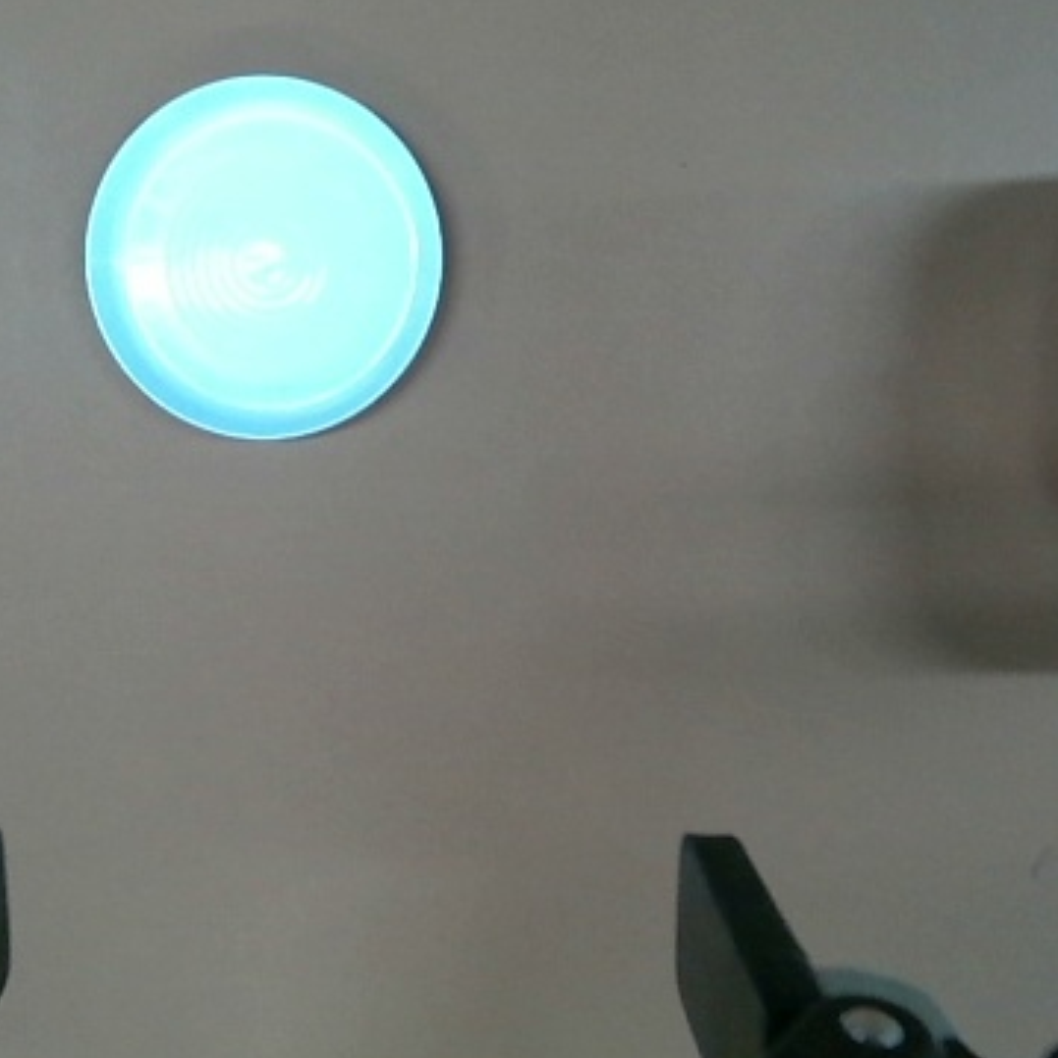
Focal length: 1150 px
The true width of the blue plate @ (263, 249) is 0.18 m.
